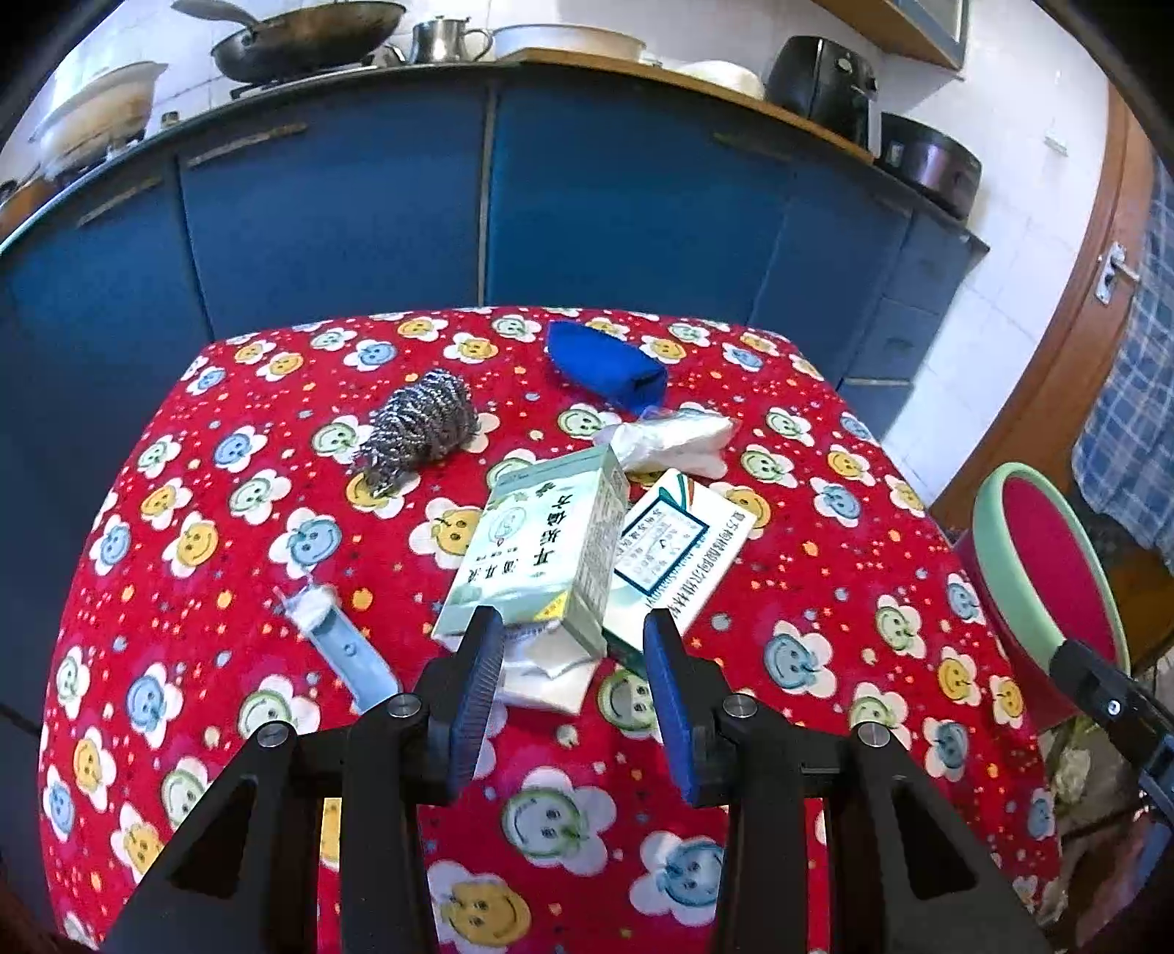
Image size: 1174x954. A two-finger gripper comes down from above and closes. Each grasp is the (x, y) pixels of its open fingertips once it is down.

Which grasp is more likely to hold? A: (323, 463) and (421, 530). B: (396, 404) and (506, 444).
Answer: B

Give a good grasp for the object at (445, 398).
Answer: [[339, 449], [496, 443]]

